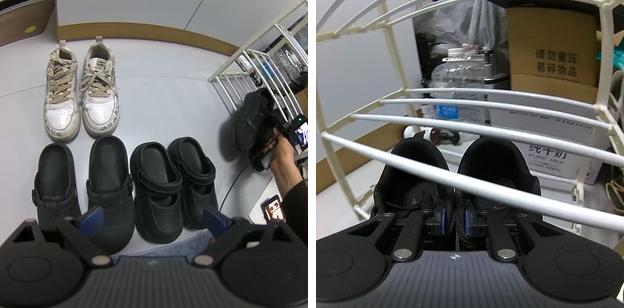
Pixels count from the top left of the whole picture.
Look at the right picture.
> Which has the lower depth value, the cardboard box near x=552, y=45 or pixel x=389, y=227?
pixel x=389, y=227
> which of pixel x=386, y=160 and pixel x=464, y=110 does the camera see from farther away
pixel x=464, y=110
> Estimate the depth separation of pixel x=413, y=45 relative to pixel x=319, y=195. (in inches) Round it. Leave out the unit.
4
